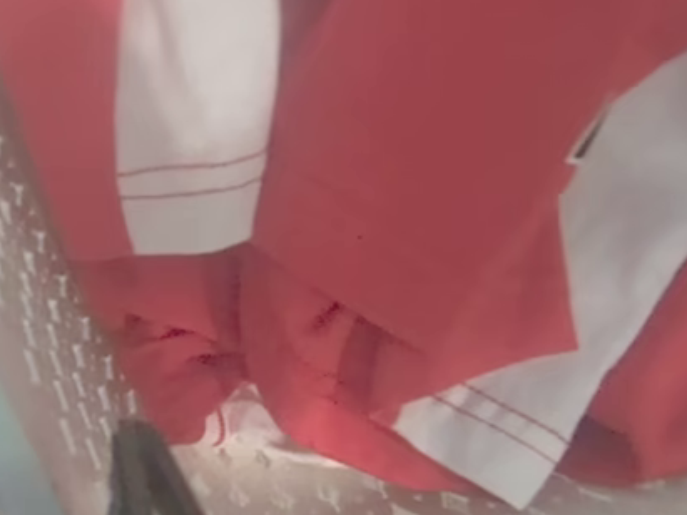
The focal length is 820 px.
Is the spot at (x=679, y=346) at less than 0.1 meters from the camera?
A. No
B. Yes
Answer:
A.
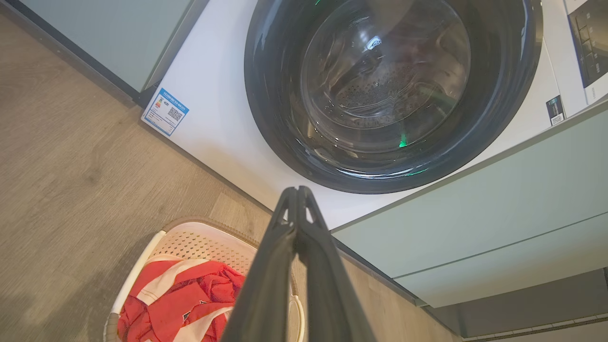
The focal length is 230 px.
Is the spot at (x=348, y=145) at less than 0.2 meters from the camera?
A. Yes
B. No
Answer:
B.
